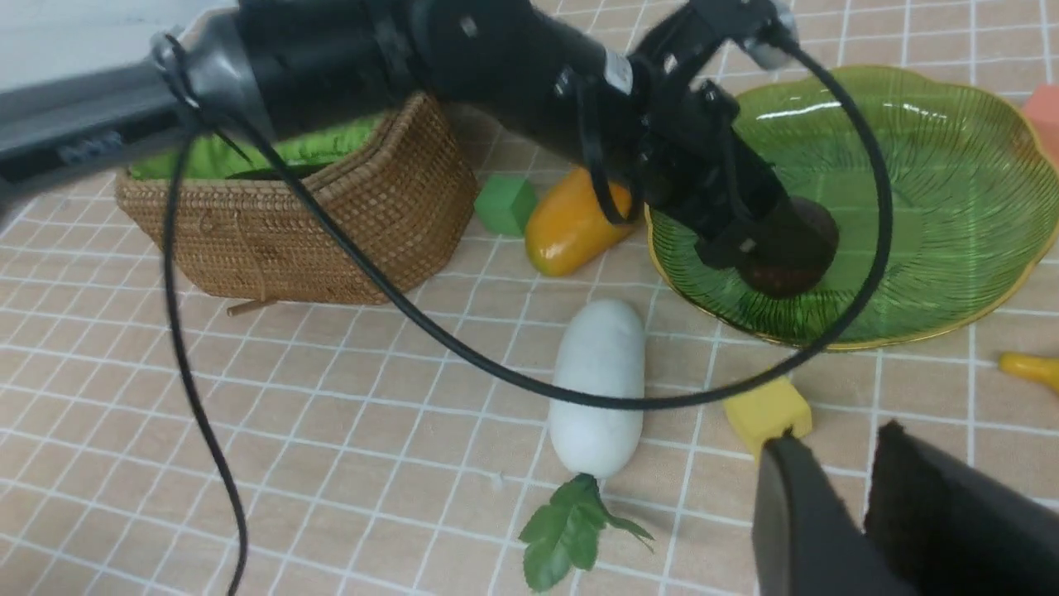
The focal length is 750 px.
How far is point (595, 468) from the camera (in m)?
0.43
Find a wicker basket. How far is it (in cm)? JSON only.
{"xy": [372, 214], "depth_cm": 53.6}
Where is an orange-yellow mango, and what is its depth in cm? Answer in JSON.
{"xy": [571, 224], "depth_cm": 52.9}
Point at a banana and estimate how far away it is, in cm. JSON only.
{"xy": [1030, 368], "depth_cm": 40.8}
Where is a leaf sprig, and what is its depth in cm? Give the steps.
Pixel: (571, 531)
Endpoints: (556, 491), (592, 566)
Size in the image = sqrt((592 - 556)^2 + (566 - 491)^2) = 83 px
Physical size ≈ 4.6 cm
Distance from the camera = focal length * physical size / size in the image = 750 * 4.6 / 83 = 41.6 cm
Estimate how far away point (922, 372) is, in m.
0.43
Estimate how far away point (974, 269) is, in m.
0.46
